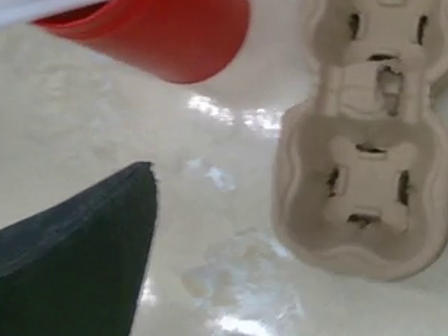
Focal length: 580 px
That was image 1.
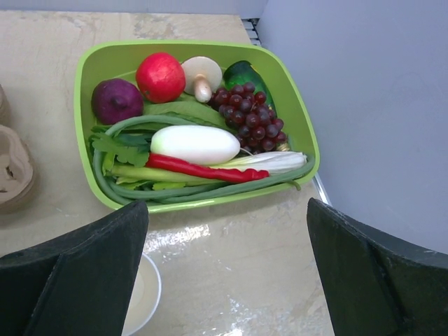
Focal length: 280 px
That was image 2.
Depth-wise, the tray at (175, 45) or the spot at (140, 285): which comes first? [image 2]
the spot at (140, 285)
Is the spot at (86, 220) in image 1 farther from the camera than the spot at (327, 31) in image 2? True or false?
false
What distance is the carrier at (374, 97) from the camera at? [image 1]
approx. 32.5 cm
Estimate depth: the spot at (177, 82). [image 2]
approx. 43.8 cm
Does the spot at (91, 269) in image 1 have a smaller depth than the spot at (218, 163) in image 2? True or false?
true
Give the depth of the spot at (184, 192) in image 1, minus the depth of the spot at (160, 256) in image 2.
6.4 cm
